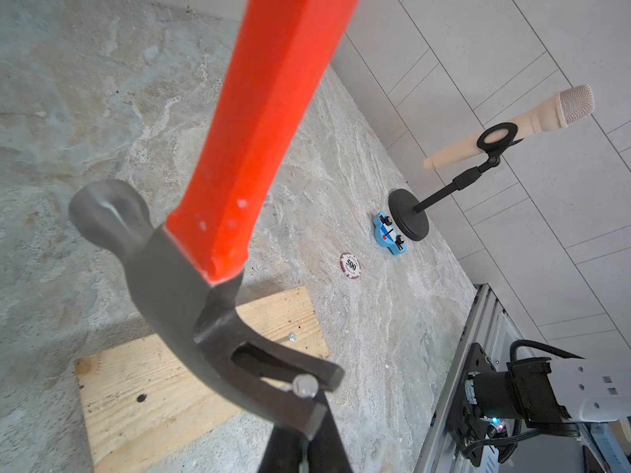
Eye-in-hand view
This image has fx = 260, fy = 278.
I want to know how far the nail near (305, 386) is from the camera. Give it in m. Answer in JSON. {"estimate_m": 0.069}
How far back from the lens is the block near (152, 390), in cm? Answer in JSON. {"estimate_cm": 17.5}
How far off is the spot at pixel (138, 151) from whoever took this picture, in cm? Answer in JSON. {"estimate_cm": 28.0}
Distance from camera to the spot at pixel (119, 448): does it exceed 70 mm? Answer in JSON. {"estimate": true}
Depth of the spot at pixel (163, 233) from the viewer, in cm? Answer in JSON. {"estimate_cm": 6.8}
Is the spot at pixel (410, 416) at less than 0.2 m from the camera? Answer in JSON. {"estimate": false}
